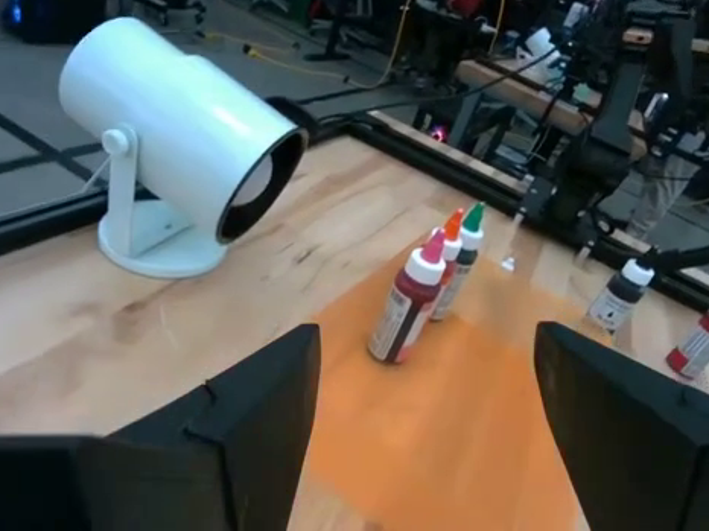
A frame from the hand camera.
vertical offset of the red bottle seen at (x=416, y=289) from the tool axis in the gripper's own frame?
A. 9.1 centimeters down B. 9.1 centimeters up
A
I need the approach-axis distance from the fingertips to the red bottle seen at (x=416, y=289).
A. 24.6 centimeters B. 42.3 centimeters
A
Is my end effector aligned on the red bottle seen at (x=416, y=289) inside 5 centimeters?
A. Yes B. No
B
